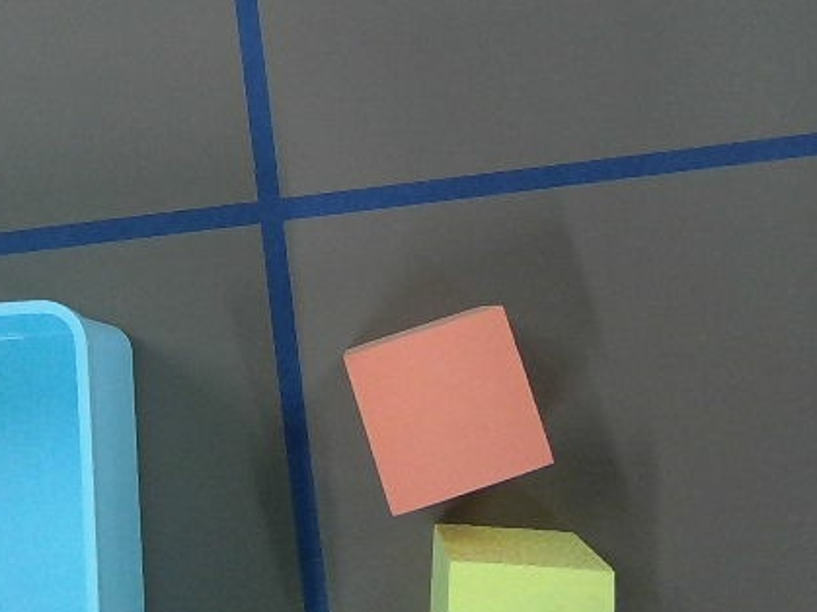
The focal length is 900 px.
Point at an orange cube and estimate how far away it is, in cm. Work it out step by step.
Location: (453, 423)
Edges: (420, 326), (473, 489)
Apparent size = sqrt((473 - 420)^2 + (489 - 326)^2) = 171 px
Real size: about 6.2 cm
Distance from the camera = focal length * real size / apparent size = 900 * 6.2 / 171 = 32.6 cm
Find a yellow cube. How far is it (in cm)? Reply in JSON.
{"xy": [521, 599], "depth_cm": 32.7}
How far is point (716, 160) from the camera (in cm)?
40.5
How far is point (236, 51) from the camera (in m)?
0.41
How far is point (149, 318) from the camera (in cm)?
39.7
